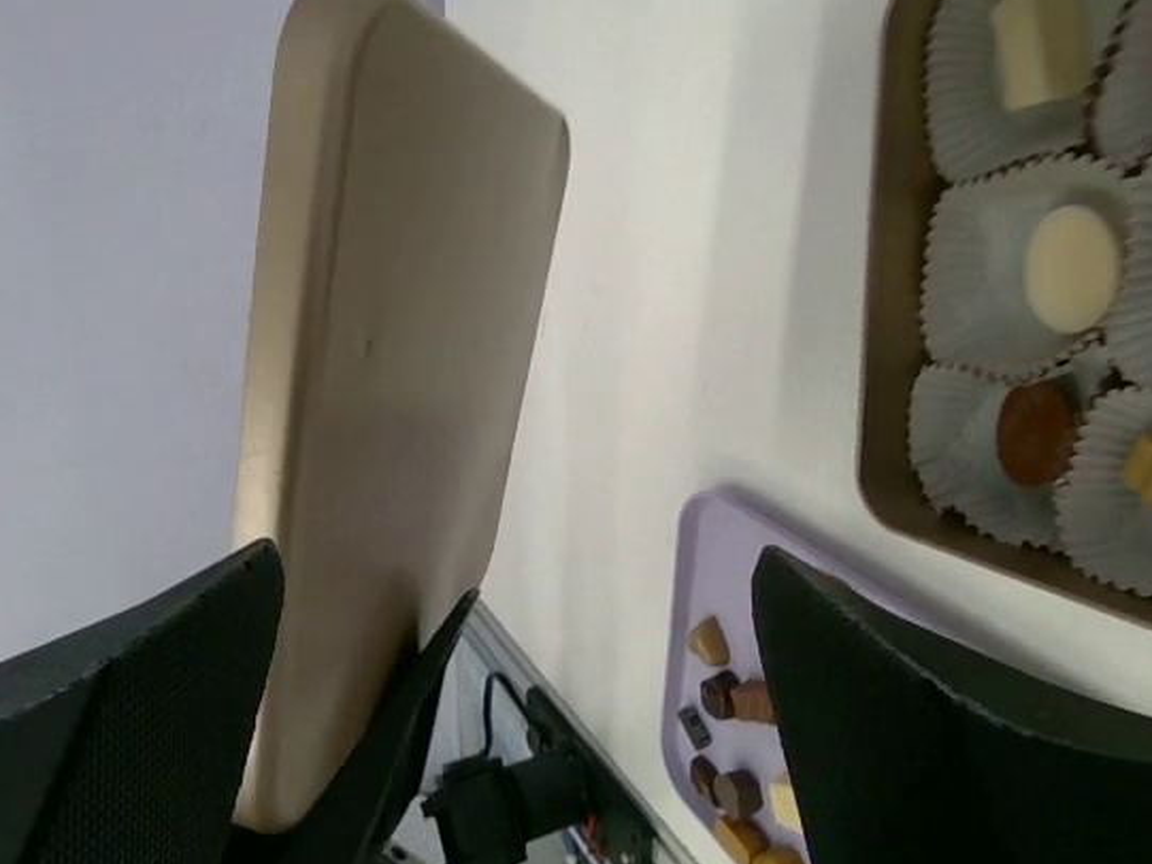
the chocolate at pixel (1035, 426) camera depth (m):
0.27
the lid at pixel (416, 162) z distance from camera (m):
0.17
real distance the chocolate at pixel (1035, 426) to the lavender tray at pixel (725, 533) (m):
0.21
